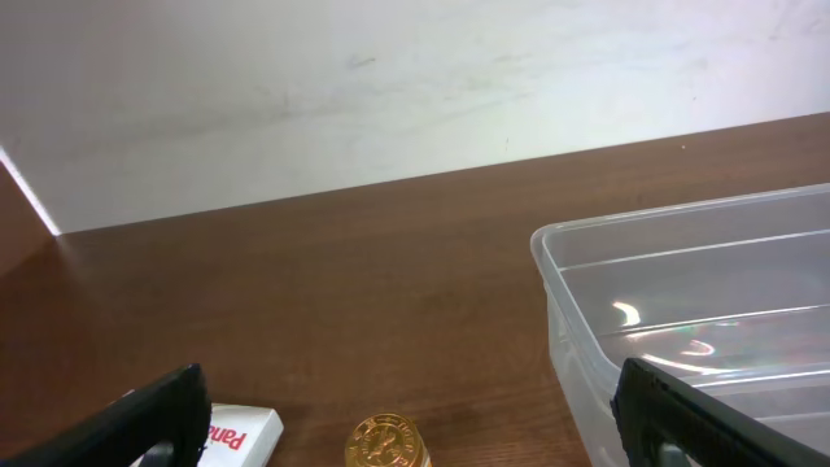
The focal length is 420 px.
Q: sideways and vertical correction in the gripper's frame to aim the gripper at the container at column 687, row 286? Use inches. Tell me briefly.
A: The gripper should go 7.6 in right and 3.6 in down.
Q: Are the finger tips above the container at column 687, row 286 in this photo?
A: No.
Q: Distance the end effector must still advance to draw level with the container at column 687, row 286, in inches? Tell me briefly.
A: Something like 7.1 in.
